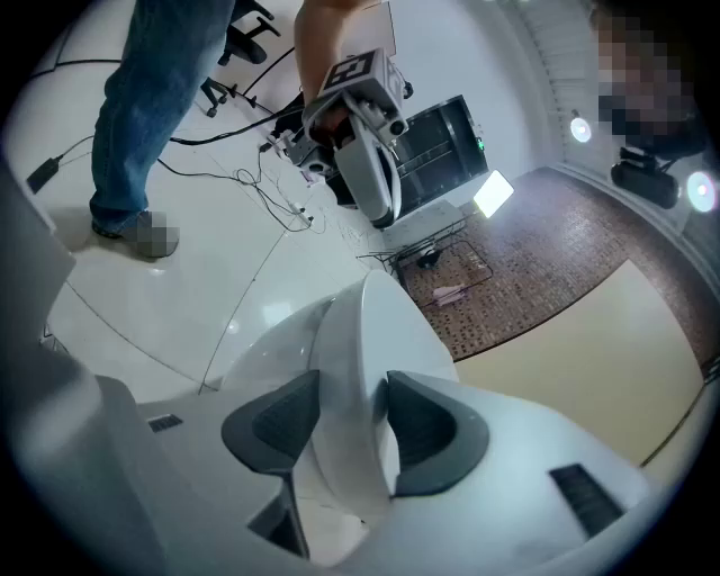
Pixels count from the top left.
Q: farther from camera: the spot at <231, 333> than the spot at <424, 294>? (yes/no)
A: no
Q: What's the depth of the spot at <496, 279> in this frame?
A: 7.1 feet
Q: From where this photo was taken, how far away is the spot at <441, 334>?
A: 7.4 feet
